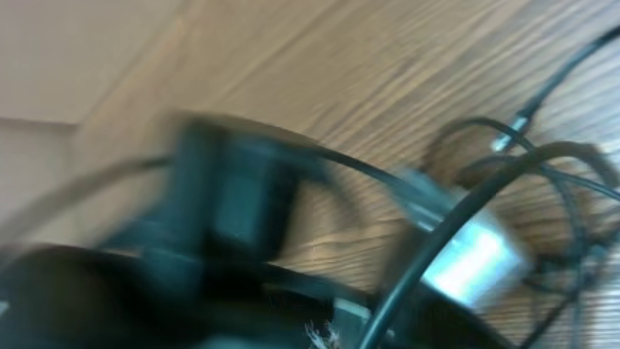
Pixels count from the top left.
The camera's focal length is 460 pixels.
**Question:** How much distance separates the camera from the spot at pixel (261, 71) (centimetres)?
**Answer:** 53.4 centimetres.

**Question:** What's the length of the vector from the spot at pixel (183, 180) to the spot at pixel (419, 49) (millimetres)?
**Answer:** 254 millimetres.

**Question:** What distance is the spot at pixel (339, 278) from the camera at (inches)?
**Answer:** 17.4 inches.

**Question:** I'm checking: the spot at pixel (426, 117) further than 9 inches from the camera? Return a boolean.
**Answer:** True

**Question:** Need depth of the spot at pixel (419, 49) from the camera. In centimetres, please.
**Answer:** 37.7 centimetres.

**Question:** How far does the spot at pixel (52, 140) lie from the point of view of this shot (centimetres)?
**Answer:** 102.2 centimetres.

